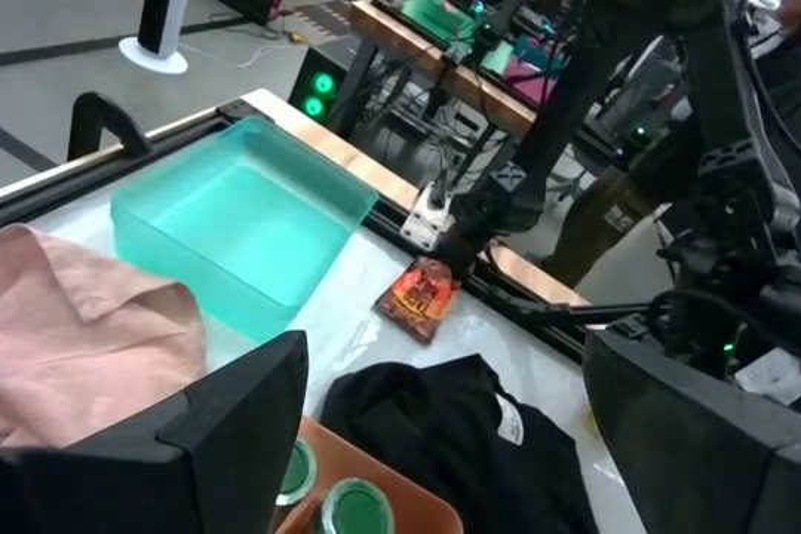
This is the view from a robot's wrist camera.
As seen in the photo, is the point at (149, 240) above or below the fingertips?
above
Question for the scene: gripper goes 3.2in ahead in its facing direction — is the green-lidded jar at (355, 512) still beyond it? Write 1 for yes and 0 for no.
1
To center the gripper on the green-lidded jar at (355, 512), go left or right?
left
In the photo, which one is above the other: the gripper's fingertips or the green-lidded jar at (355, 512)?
the gripper's fingertips
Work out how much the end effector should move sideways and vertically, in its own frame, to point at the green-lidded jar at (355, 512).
1.6in left and 6.4in down
